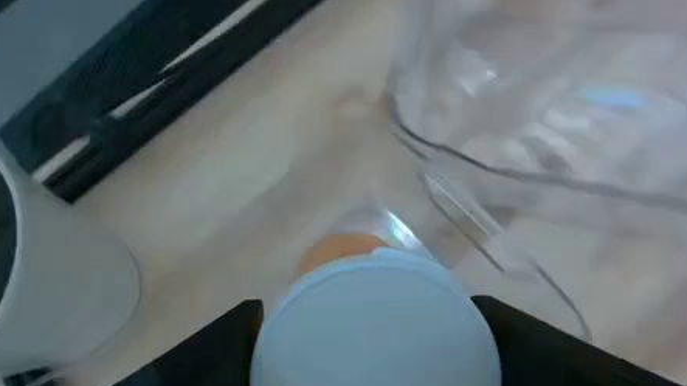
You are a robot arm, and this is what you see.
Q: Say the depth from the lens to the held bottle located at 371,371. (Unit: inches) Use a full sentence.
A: In this image, the depth of the held bottle located at 371,371 is roughly 3.2 inches.
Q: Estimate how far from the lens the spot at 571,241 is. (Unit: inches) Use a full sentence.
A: The distance between the lens and the spot at 571,241 is 12.9 inches.
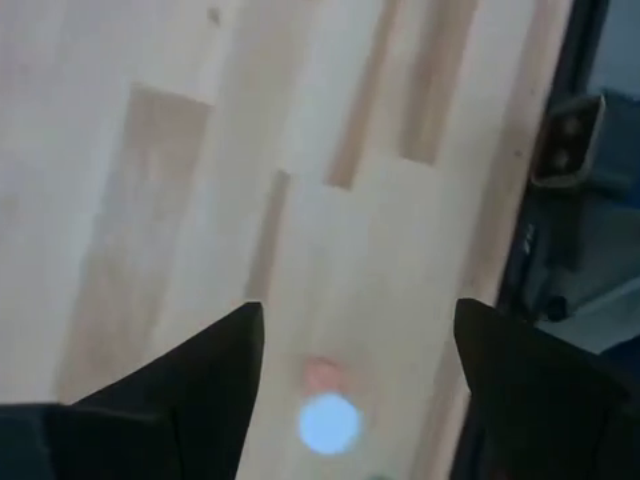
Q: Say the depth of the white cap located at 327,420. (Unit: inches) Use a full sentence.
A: In this image, the depth of the white cap located at 327,420 is roughly 7.3 inches.
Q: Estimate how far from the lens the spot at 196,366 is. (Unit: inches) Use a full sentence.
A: The distance between the lens and the spot at 196,366 is 2.8 inches.
